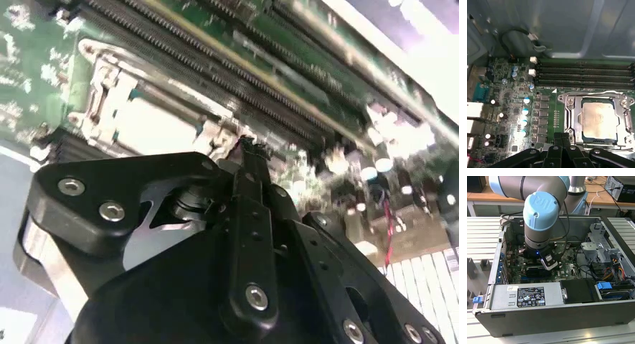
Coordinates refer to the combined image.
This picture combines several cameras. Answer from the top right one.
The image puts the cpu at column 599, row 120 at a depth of 0.167 meters.
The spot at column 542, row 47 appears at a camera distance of 0.195 meters.
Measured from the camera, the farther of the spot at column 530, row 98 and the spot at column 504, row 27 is the spot at column 530, row 98.
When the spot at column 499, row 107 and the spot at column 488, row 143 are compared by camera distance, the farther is the spot at column 499, row 107.
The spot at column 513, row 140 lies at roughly 0.170 meters from the camera.
